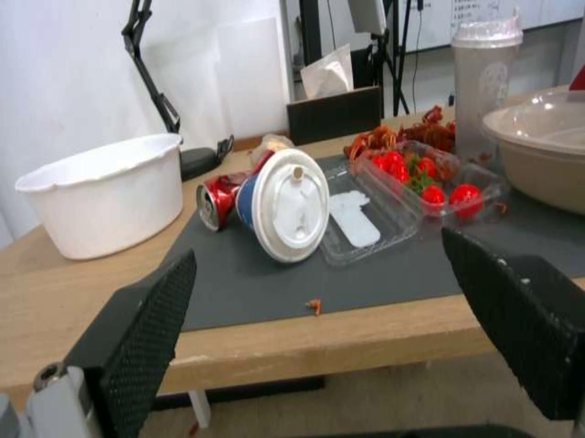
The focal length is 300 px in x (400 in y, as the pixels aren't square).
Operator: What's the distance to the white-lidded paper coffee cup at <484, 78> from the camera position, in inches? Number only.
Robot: 16.5
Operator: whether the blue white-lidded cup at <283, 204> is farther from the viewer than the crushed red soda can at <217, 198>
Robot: no
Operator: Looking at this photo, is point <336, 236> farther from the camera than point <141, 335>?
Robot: yes
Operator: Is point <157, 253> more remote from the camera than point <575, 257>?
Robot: yes
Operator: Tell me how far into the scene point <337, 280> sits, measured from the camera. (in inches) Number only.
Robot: 11.4
